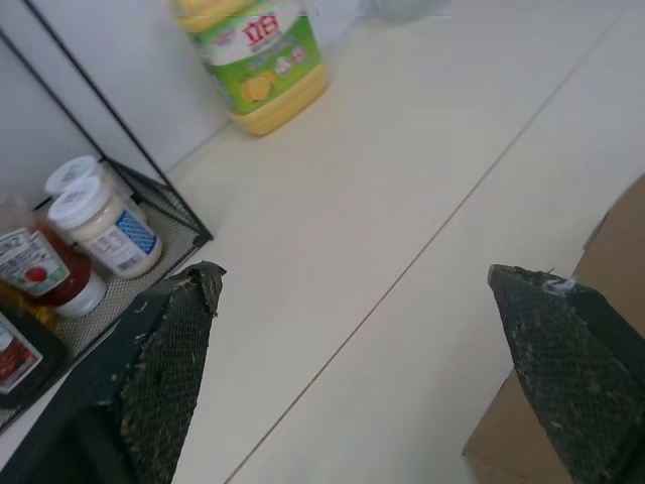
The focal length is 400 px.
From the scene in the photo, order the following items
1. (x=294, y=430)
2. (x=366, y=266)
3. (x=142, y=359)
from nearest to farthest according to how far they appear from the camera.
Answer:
(x=142, y=359) → (x=294, y=430) → (x=366, y=266)

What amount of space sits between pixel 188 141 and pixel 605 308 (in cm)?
55.8

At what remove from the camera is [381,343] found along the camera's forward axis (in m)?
0.272

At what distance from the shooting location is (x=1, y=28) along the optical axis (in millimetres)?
375

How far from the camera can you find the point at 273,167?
467 mm

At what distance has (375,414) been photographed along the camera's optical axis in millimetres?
241

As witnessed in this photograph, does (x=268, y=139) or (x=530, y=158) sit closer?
(x=530, y=158)

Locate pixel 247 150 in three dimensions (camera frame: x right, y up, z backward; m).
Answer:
(-0.098, 0.118, -0.514)

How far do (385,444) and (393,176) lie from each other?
0.238 meters

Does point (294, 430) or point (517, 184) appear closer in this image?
point (294, 430)

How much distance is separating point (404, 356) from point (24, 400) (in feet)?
1.096

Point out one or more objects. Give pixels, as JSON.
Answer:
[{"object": "bag", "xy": [625, 243]}]

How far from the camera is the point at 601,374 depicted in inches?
2.50

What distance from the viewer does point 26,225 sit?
1.113ft

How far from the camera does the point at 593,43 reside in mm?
406

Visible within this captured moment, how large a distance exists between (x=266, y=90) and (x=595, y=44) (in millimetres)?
358

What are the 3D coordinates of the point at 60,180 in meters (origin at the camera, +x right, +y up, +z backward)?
(-0.261, 0.061, -0.390)

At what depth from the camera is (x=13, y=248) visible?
1.099 feet
